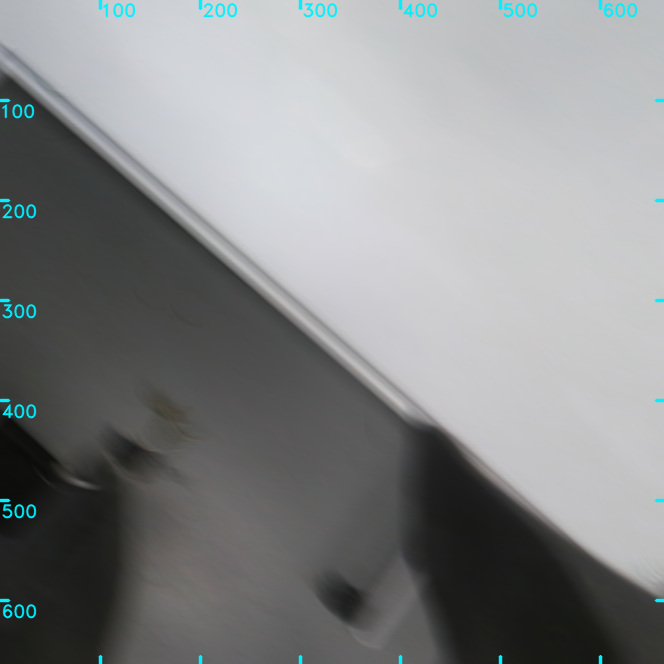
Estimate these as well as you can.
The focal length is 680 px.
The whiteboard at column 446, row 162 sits 27.3 centimeters from the gripper's fingertips.
